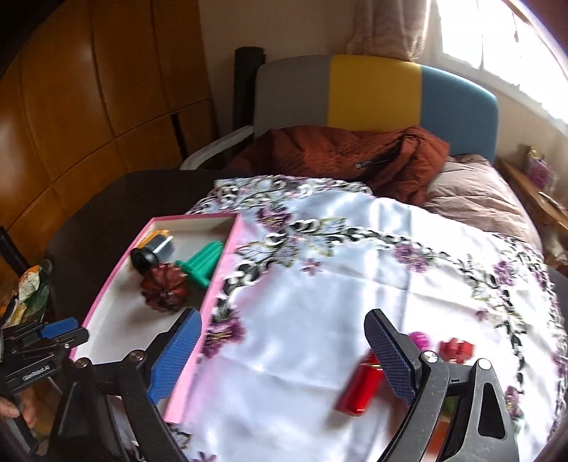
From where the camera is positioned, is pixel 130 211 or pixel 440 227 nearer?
pixel 440 227

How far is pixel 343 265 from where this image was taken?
0.278 m

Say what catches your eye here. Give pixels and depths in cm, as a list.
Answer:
- chair [373, 92]: 62.9 cm
- brown jacket [337, 156]: 60.2 cm
- pink-rimmed white box [213, 284]: 23.6 cm
- black spool [144, 259]: 25.7 cm
- red cylinder [359, 389]: 15.4 cm

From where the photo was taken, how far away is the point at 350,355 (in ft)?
0.638

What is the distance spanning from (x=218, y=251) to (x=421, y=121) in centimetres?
83.9

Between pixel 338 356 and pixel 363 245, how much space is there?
16.6 cm

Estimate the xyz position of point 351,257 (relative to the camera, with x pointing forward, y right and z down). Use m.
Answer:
(0.286, 0.094, 0.011)

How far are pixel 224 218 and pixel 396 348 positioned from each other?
1.010 ft

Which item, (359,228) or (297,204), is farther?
(297,204)

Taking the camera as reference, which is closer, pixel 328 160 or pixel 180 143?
pixel 328 160

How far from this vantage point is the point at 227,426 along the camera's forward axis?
0.483 feet

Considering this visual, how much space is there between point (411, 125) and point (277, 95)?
1.924 feet

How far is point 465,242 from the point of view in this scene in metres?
0.287

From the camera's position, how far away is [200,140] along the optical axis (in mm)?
1219

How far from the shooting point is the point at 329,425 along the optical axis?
0.145 meters

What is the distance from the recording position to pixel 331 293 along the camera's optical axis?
250 millimetres

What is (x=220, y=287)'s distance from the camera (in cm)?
26.4

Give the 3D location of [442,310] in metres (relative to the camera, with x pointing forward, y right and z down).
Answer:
(0.214, 0.202, 0.078)
